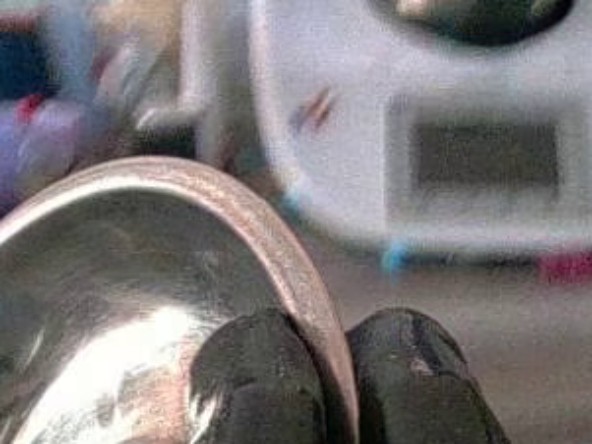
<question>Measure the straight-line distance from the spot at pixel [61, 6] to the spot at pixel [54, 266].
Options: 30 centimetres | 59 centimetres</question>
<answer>59 centimetres</answer>
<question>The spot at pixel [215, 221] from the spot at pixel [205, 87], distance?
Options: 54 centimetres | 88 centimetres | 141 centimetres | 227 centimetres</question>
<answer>54 centimetres</answer>
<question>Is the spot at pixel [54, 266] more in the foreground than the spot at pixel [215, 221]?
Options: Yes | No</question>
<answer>No</answer>
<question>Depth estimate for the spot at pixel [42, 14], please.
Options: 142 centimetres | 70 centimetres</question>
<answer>70 centimetres</answer>
